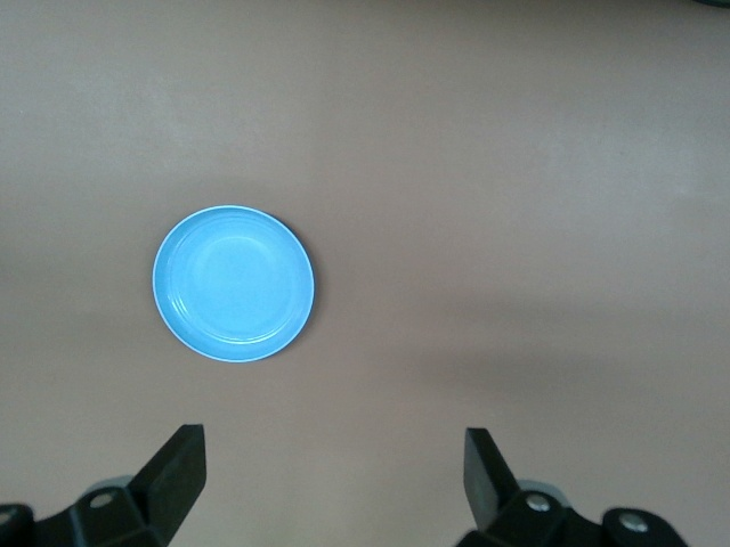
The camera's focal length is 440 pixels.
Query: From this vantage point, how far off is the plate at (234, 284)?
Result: Roughly 565 mm.
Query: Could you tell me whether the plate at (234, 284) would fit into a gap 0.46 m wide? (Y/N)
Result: Y.
